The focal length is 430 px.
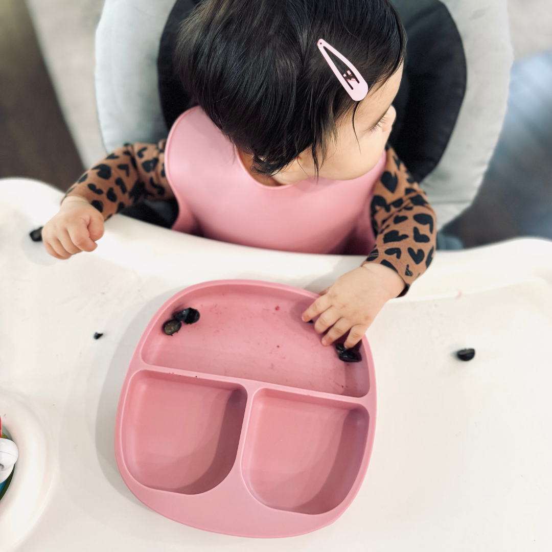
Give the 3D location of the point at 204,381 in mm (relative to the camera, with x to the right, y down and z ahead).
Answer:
(-79, 116, 471)

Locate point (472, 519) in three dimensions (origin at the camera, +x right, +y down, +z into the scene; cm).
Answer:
(19, 24, 42)

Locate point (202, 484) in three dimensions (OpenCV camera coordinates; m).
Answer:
(-0.07, 0.21, 0.43)

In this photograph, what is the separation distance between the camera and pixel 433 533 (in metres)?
0.42

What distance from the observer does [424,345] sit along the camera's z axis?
53 cm

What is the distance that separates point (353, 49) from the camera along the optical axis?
1.30 ft

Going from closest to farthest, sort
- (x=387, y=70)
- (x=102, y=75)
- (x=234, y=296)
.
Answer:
(x=387, y=70) → (x=234, y=296) → (x=102, y=75)

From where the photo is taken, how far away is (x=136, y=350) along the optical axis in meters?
0.48

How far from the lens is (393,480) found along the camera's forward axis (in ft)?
1.44

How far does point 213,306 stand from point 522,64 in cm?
164

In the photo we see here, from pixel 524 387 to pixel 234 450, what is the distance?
0.34m

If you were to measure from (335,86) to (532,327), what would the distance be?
0.39 m

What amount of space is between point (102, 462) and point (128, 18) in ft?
1.86

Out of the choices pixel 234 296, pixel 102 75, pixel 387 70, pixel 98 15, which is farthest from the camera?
pixel 98 15

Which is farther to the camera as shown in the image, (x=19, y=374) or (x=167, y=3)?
(x=167, y=3)

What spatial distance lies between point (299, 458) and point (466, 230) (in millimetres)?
1118

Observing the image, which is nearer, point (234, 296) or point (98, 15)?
point (234, 296)

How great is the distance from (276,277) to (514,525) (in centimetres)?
37

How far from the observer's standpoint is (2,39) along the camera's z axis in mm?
1242

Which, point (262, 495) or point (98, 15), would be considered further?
point (98, 15)

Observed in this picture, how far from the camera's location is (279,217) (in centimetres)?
63

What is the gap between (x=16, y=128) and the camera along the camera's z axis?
1.29 metres

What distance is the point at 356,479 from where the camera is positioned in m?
0.42
